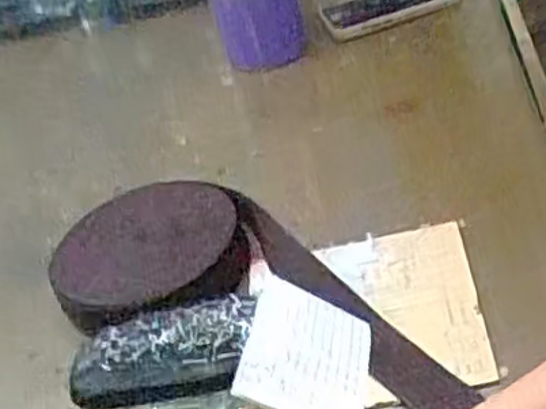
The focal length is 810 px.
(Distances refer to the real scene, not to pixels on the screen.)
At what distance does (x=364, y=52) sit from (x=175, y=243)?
442 mm

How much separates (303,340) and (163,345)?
0.07m

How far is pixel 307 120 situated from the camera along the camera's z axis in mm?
1028

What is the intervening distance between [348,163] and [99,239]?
57.1cm

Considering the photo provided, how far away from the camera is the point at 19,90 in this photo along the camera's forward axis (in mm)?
1122

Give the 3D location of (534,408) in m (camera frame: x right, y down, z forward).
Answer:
(0.114, 0.089, 0.341)

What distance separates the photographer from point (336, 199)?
117.8 cm

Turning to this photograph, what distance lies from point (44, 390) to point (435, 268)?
0.28m

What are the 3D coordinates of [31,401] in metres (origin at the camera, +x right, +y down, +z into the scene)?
(-0.163, 0.135, 0.566)

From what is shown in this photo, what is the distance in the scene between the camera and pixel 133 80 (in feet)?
3.75

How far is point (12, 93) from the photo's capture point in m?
1.12

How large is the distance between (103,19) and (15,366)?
552 millimetres

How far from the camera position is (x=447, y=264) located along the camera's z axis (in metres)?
0.57

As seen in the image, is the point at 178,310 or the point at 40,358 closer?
the point at 178,310

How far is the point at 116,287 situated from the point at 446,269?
0.23 meters

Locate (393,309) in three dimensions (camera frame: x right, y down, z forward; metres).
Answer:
(0.082, 0.072, 0.548)

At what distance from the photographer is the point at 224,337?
380 millimetres

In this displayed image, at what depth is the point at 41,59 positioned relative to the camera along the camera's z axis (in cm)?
108.0

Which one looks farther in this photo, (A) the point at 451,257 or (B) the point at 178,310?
(A) the point at 451,257

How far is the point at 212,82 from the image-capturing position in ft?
3.81
